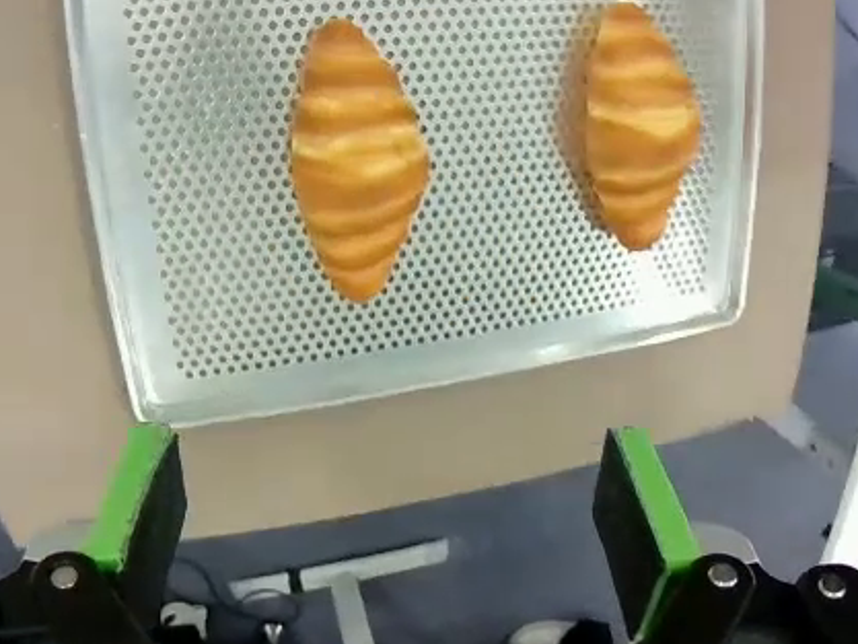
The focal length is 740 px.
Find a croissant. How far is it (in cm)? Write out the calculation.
Location: (356, 140)
Opposite edges: (360, 27), (360, 301)
Apparent span = 301 - 27 = 274 px
Real span ≈ 14.3 cm
Distance = focal length × real span / apparent span = 740 × 14.3 / 274 = 38.6 cm
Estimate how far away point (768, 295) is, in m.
0.502
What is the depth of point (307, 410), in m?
0.440
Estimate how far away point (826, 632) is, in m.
0.074
